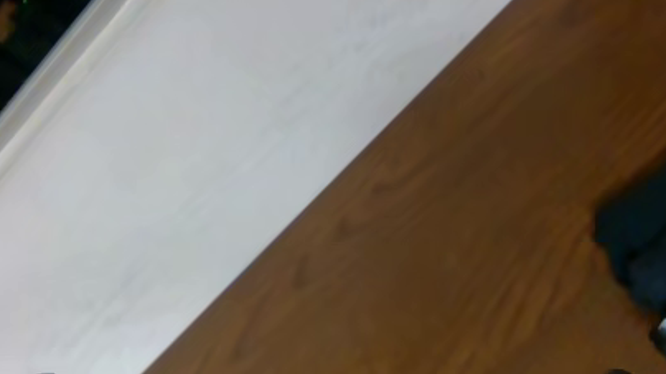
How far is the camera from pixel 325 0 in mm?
624

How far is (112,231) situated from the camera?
663mm

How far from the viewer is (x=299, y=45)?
640mm

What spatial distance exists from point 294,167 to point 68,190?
0.933 feet

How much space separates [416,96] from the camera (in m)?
0.768

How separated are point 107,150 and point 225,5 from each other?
0.680ft

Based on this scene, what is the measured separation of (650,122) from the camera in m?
0.564

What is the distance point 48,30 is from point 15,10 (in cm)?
15.9

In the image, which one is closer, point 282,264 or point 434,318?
point 434,318

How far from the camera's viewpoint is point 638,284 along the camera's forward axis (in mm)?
443

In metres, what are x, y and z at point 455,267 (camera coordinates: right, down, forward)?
(0.141, 0.093, 0.613)

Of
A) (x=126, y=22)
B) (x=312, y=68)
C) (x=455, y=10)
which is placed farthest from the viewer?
(x=455, y=10)

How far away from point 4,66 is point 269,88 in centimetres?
219.0

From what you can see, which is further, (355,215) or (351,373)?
(355,215)

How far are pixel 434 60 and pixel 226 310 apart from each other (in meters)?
0.470

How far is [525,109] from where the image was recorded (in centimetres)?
65.6

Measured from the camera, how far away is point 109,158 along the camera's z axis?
60.9cm

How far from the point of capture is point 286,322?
719mm

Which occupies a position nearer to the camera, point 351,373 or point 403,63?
point 351,373

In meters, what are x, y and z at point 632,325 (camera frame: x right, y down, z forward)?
(0.275, 0.127, 0.485)

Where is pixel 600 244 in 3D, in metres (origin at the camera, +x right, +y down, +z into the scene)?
(0.268, 0.058, 0.533)

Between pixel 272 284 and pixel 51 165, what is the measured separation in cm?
32.9

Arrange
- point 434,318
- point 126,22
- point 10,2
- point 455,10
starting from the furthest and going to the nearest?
point 10,2, point 455,10, point 434,318, point 126,22
